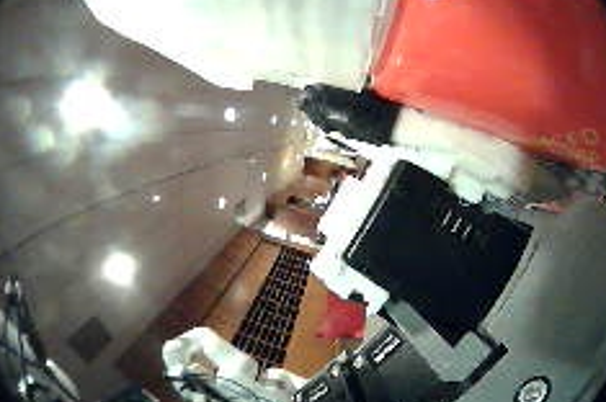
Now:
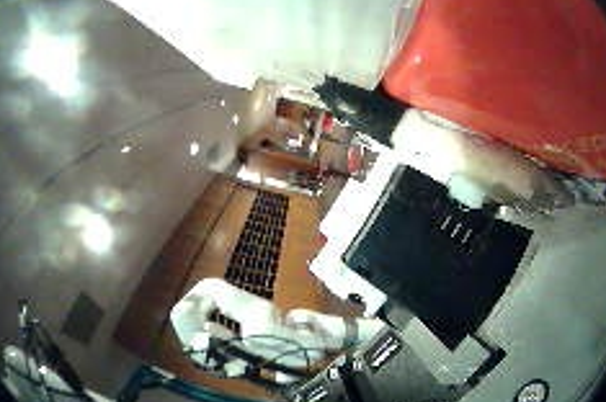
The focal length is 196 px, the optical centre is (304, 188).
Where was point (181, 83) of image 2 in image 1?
[213, 142]
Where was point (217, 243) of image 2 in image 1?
[236, 295]
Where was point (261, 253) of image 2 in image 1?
[279, 310]
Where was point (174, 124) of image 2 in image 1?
[204, 179]
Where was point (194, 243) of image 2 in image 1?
[212, 293]
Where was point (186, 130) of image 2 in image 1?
[215, 183]
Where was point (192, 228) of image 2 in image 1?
[212, 278]
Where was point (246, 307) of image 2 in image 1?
[225, 357]
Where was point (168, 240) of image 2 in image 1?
[188, 286]
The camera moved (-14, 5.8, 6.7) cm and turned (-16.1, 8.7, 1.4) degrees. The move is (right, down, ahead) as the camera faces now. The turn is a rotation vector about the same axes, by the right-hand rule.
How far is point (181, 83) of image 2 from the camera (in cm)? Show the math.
In image 1: (213, 142)
Lens distortion: too large to triangulate
Depth by eye ≈ 233.9 cm
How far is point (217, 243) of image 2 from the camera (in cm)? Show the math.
In image 1: (236, 295)
Lens distortion: too large to triangulate
Depth by eye ≈ 339.1 cm
